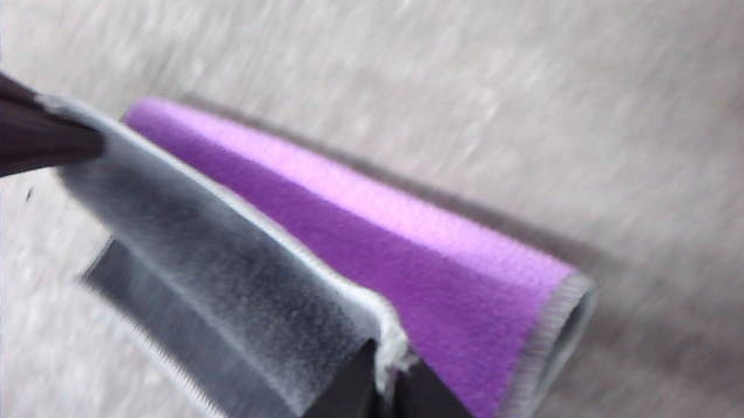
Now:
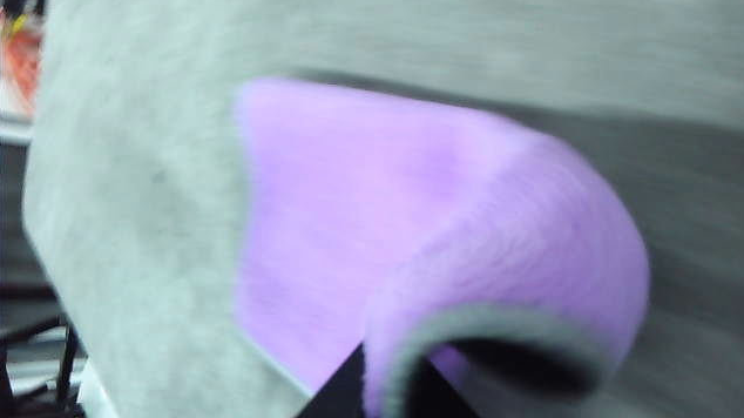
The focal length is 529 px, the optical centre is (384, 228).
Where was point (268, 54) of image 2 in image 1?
[162, 90]
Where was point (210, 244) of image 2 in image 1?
[72, 262]
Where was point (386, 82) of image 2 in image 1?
[263, 126]
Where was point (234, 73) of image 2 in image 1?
[126, 103]
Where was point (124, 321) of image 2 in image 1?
out of view
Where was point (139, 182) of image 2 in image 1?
[5, 198]
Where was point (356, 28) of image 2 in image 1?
[244, 79]
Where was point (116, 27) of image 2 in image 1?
[12, 47]
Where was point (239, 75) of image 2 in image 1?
[131, 106]
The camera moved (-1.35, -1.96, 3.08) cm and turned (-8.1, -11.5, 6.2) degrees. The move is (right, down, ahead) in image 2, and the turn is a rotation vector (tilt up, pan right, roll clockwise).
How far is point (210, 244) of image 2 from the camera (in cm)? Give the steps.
In image 1: (72, 262)
Lens distortion: small
Without the rotation = (72, 262) rotated by (8.1, 11.5, -6.2) degrees = (203, 212)
Shift in y = 212 - 244 = -32 px
Pixels from centre = 212 - 228 = -16 px
Depth = (focal length * move down - pixels from centre * move ahead) / shift = (529 * (-1.96) - (-16) * 3.08) / (-32) = (-1036.84 - (-49.28)) / (-32) = -987.56 / (-32) = 30.9 cm
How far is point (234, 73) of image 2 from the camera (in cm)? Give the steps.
In image 1: (126, 103)
Lens distortion: small
Without the rotation = (126, 103) rotated by (8.1, 11.5, -6.2) degrees = (225, 56)
Shift in y = 56 - 73 = -17 px
Pixels from centre = 56 - 228 = -172 px
Depth = (focal length * move down - pixels from centre * move ahead) / shift = (529 * (-1.96) - (-172) * 3.08) / (-17) = (-1036.84 - (-529.76)) / (-17) = -507.08 / (-17) = 29.8 cm
